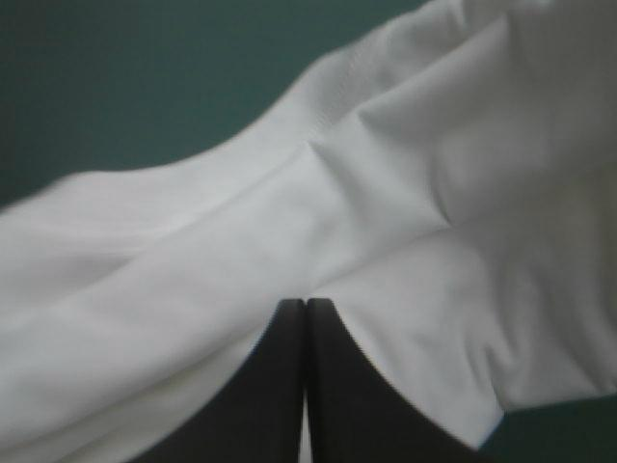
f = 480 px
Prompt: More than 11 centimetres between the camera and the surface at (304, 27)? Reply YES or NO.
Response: YES

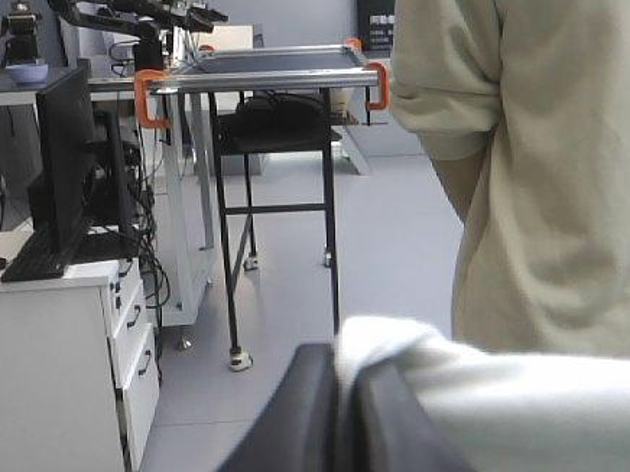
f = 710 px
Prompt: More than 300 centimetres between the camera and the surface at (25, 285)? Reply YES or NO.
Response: NO

